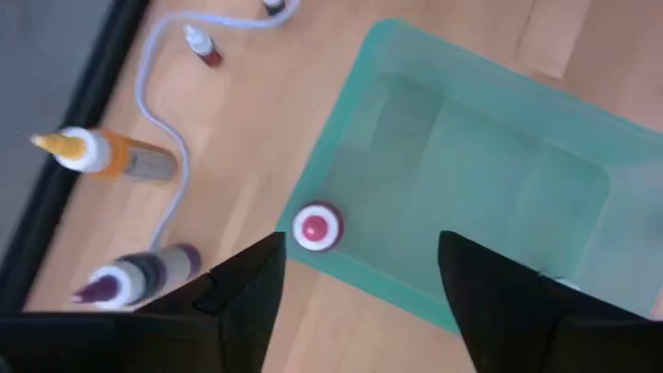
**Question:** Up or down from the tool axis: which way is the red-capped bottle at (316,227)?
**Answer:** down

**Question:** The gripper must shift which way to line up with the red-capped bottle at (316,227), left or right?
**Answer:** left

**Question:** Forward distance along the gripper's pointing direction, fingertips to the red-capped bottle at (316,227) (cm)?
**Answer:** 8.2

